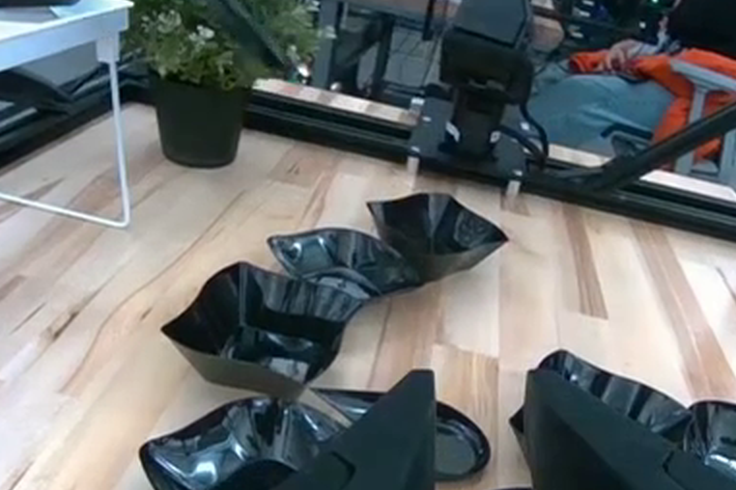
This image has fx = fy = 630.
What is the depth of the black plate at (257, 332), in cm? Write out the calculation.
Real span ≈ 8.8 cm
Opposite edges: (187, 310), (336, 353)
Span in the image = √((336 - 187)² + (353 - 310)²) = 155 px
Distance = focal length · real span / span in the image = 630 · 8.8 / 155 = 35.8 cm
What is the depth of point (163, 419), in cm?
31.7
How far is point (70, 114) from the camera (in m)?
0.570
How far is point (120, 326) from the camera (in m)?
0.368
